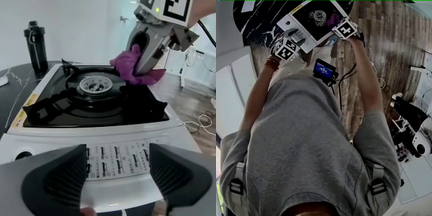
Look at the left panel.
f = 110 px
Looking through the camera, the cloth at column 135, row 67 is about 21.1 centimeters away.
The real-world distance between the cloth at column 135, row 67 and the spot at pixel column 64, row 180 is approximately 21.5 centimeters.
The camera is separated from the spot at pixel column 63, row 43 by 96.5 centimeters.
